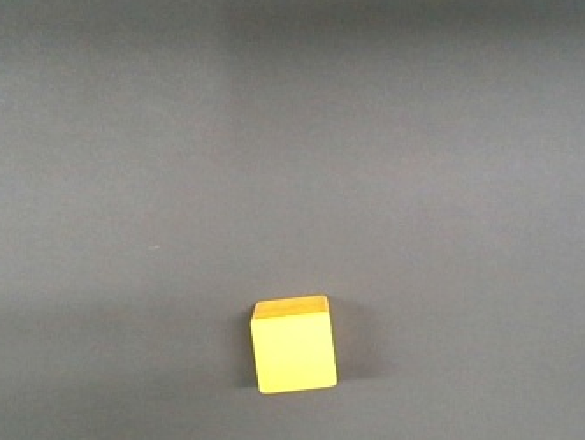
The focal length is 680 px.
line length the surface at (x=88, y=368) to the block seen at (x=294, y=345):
16.0 cm
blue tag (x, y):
Not in view
